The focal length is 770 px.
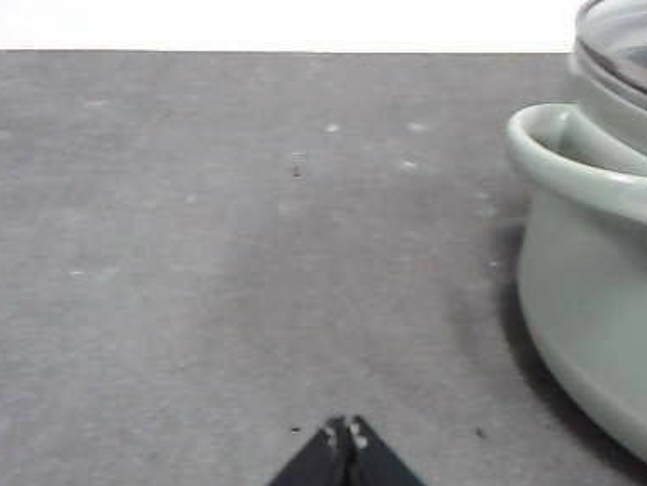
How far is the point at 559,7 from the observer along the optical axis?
2.546ft

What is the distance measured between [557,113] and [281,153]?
0.993ft

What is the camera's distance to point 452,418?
12.23 inches

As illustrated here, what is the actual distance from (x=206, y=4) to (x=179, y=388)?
0.520 metres

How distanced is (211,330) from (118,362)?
0.148ft

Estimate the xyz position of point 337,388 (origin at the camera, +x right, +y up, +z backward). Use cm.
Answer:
(0.6, -6.2, -32.8)

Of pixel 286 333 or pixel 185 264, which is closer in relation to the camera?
pixel 286 333

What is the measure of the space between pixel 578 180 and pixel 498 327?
0.156 meters

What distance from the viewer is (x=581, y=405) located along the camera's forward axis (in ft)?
0.942

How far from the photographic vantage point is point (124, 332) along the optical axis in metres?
0.362

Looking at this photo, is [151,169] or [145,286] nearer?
[145,286]

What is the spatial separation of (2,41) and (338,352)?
57.0 cm

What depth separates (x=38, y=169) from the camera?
0.525 metres

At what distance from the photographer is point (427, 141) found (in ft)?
1.892

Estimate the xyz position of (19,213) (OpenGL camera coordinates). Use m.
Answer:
(-0.180, 0.017, -0.467)

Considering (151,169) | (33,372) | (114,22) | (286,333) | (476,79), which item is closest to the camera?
(33,372)

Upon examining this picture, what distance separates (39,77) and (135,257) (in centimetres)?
34.8

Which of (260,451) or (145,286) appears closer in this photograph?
(260,451)

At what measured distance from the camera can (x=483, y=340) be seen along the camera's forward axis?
0.358m

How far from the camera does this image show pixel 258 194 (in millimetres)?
494

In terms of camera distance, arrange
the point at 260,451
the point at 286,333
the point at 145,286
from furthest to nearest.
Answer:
1. the point at 145,286
2. the point at 286,333
3. the point at 260,451

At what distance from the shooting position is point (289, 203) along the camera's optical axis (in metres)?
0.484

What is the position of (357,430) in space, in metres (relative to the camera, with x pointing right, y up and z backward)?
(0.006, -0.032, -0.129)
